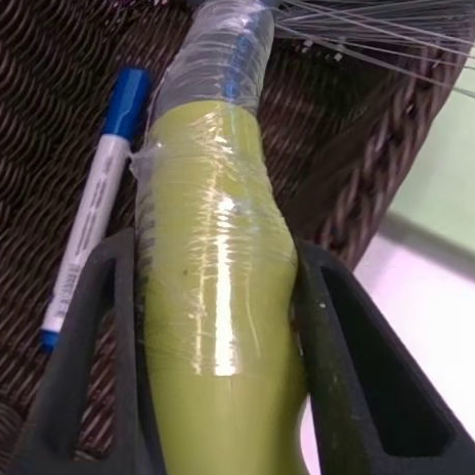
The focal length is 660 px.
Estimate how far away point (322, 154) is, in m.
0.306
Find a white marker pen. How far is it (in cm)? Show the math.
Location: (132, 81)
Edge pixels: (52, 349), (137, 68)
Size in the image = √((137 − 52)² + (349 − 68)²) = 294 px
Actual size ≈ 14.6 cm
Distance = focal length × actual size ÷ size in the image = 660 × 14.6 ÷ 294 = 32.8 cm
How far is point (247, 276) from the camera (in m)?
0.109
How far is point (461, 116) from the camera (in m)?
0.328
